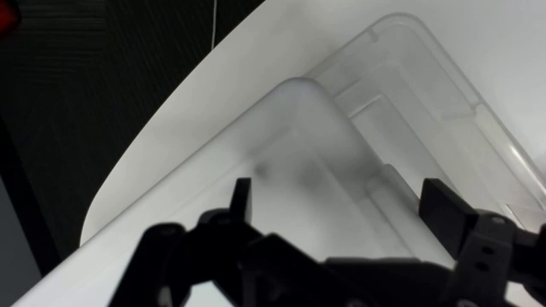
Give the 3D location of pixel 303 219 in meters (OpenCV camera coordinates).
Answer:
(0.015, 0.035, 0.171)

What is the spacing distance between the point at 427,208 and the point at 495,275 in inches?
2.84

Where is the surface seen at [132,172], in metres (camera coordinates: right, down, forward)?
(-0.164, 0.020, 0.362)

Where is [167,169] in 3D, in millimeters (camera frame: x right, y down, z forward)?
(-121, 17, 353)

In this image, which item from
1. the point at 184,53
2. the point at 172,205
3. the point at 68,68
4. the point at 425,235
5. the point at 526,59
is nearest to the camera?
the point at 425,235

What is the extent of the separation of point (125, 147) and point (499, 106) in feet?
4.452

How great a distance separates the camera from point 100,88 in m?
1.340

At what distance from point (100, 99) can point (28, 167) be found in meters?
0.549

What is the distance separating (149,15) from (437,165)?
4.209 ft

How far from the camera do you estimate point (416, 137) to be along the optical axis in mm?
273

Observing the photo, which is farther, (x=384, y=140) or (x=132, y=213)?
(x=384, y=140)

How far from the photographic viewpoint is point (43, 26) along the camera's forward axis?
1393 mm

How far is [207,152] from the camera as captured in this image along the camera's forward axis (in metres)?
0.169

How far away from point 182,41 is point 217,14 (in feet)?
0.564

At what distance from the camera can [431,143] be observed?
26.9 centimetres

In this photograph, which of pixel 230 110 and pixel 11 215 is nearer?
pixel 230 110

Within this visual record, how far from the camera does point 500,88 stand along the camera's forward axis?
0.865 ft

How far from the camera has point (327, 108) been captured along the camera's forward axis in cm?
15.9

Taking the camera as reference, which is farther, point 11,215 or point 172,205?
point 11,215

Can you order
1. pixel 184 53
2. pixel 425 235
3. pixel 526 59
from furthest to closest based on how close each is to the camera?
pixel 184 53, pixel 526 59, pixel 425 235

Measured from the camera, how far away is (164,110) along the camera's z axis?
342 millimetres

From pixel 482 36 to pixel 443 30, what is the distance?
1.21 inches

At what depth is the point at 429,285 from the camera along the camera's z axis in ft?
0.282
